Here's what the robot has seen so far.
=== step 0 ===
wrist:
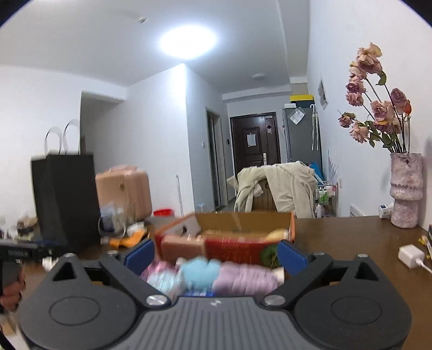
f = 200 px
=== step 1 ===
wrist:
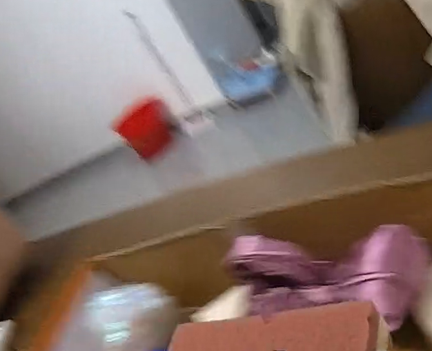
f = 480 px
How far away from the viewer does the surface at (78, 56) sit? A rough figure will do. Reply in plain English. About 2.9 meters.
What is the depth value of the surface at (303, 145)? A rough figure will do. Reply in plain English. Close to 2.1 meters.
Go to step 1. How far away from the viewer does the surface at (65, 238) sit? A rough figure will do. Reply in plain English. I'd estimate 0.7 meters.
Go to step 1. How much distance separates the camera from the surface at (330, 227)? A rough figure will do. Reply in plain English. About 0.3 meters.
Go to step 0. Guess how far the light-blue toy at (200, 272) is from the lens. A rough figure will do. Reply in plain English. Roughly 0.3 meters.
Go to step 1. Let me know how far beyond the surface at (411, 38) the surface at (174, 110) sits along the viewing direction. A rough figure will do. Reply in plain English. Just about 2.2 meters.
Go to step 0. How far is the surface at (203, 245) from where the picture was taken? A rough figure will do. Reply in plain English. The depth is 0.4 meters.
